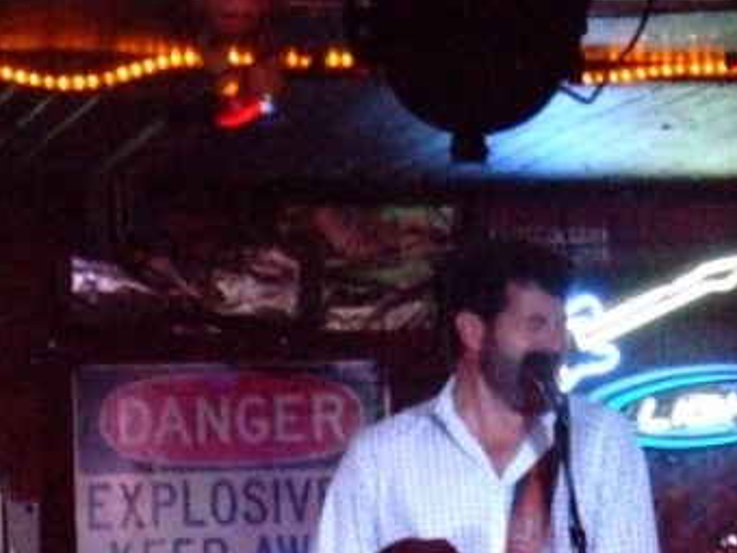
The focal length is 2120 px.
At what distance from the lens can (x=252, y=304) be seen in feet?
30.5

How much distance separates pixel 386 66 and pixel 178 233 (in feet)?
15.7

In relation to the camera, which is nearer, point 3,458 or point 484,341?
point 484,341

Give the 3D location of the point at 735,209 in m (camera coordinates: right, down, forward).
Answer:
(1.69, -0.31, 9.72)

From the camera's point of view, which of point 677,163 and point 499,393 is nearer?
point 499,393

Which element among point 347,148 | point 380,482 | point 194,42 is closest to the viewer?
point 380,482

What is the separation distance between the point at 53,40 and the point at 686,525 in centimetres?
407

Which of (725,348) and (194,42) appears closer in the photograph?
(194,42)

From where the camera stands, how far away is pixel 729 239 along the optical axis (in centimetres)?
967

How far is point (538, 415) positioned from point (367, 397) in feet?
12.4

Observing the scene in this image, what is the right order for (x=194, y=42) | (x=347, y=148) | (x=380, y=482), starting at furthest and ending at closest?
(x=347, y=148) > (x=194, y=42) > (x=380, y=482)

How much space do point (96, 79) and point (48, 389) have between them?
2541 mm

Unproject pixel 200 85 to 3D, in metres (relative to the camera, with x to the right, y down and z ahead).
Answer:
(-0.56, -0.64, 7.24)

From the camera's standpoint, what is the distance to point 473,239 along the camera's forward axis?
31.1ft

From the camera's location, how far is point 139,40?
22.0ft

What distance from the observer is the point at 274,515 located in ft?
29.9

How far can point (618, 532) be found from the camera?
5.45 metres

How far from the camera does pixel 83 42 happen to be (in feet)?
22.0

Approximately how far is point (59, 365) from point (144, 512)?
2.39 feet

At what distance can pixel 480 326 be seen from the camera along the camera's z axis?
5.82 m

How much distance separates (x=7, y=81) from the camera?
6841 mm

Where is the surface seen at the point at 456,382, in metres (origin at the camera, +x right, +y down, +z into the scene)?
(0.24, 0.29, 5.89)

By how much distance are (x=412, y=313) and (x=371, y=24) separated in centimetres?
480
